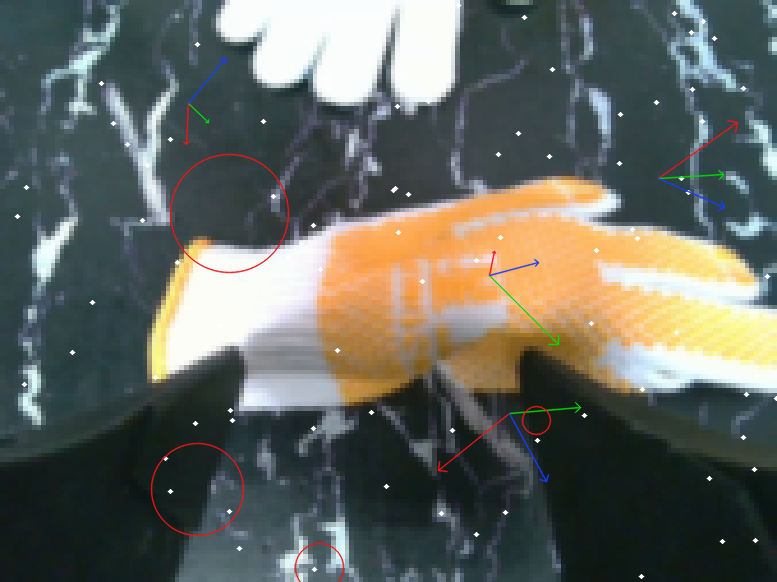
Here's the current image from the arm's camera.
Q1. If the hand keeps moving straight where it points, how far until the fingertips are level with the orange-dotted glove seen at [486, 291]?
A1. 10 mm

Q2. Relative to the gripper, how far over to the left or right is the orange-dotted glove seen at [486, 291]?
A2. 31 mm to the right

